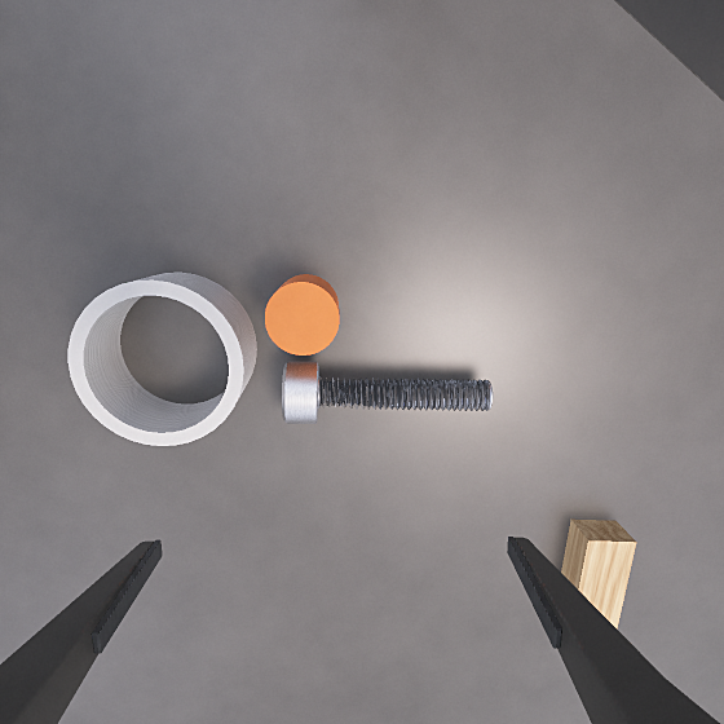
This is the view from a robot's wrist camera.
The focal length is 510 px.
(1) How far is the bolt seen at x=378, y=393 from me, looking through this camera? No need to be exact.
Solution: about 0.31 m
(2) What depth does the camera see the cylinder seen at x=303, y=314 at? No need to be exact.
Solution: about 0.27 m
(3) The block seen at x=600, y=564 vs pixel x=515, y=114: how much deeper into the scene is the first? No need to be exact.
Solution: about 0.05 m
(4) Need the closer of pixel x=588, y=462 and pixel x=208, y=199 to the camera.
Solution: pixel x=208, y=199
